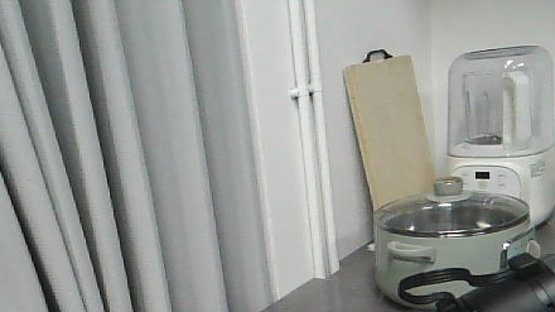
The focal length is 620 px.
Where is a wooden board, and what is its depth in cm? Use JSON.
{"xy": [381, 86], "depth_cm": 127.1}
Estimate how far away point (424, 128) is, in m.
1.406
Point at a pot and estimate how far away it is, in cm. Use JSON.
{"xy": [452, 226], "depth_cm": 98.3}
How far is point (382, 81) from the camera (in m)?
1.274
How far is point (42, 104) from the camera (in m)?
0.719
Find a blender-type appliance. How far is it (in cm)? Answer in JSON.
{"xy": [500, 87], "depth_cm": 127.6}
